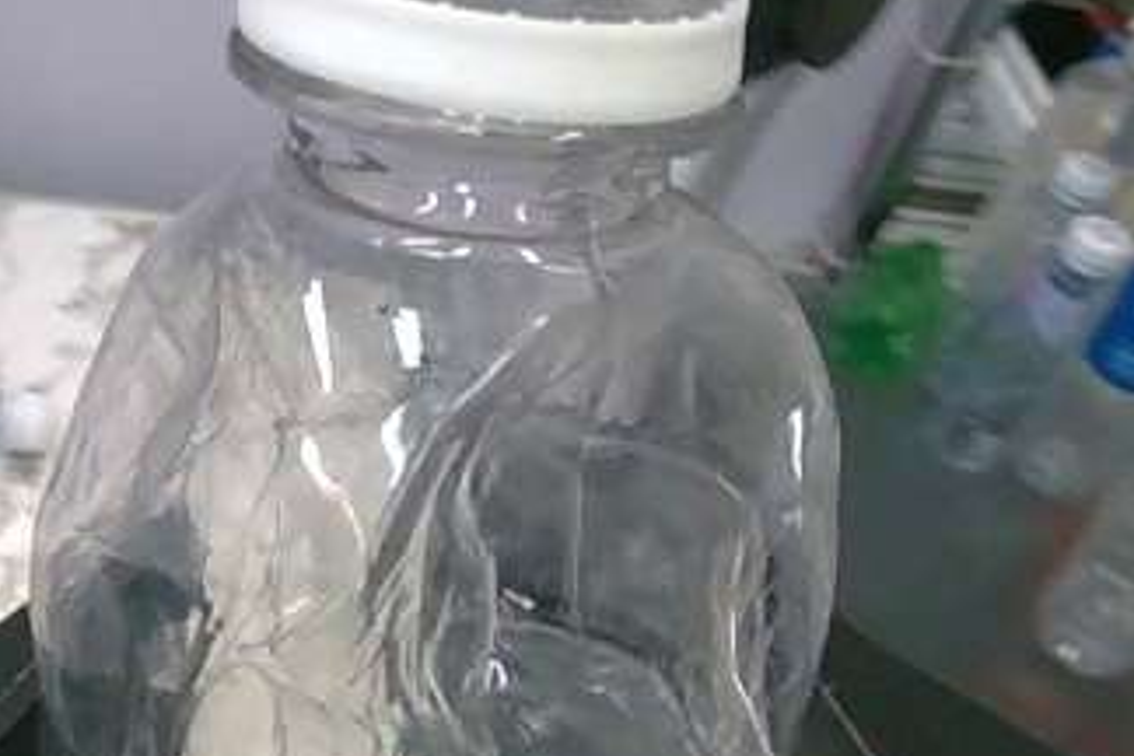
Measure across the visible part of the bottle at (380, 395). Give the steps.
Actual size ≈ 5.1 cm
Edge pixels: (82, 395), (831, 395)
Apparent size = 831 − 82 = 749 px
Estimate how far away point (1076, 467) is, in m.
0.845
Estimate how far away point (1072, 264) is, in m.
0.773
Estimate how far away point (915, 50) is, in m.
0.862
